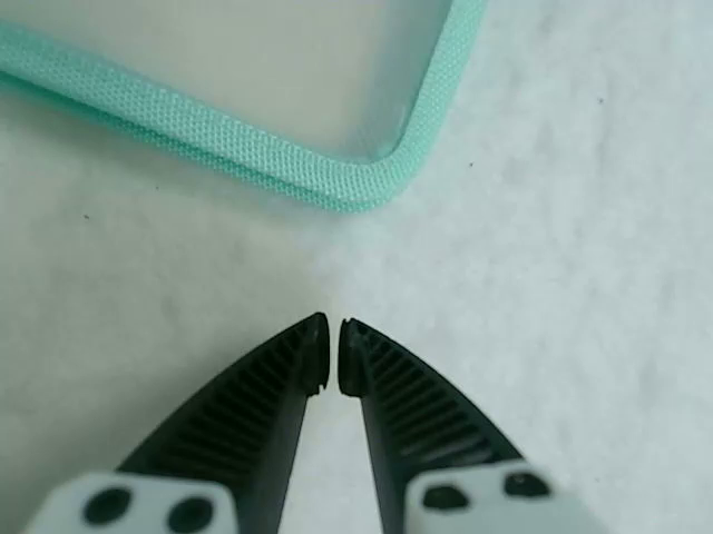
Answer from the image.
[request] From where the camera is, is the surface at (467, 491) the more distant one compared to the surface at (68, 309)?
[reply] No.
[request] Is it more than 24cm from the camera to the surface at (541, 136)?
[reply] No.
[request] Is the surface at (536, 185) nearer to the point the photo was taken from than the surface at (490, 515)?
[reply] No.
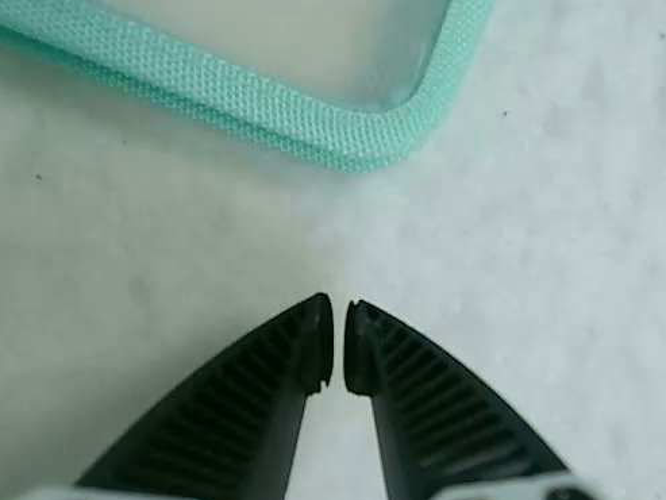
[request] From where the camera is, is the surface at (326, 361) the more distant one compared to the surface at (224, 125)?
[reply] No.
[request] Is it more than 41cm from the camera to the surface at (324, 47)?
[reply] No.
[request] Is the surface at (246, 439) nearer to the point the photo was taken from than the surface at (129, 143)?
[reply] Yes.
